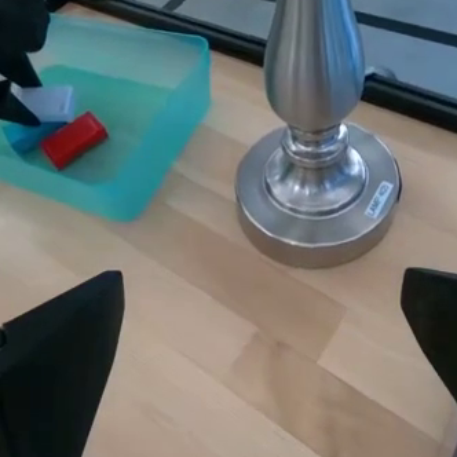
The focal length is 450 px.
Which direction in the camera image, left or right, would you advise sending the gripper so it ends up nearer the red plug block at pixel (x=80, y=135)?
left
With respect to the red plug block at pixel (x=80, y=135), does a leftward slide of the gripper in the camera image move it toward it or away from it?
toward it
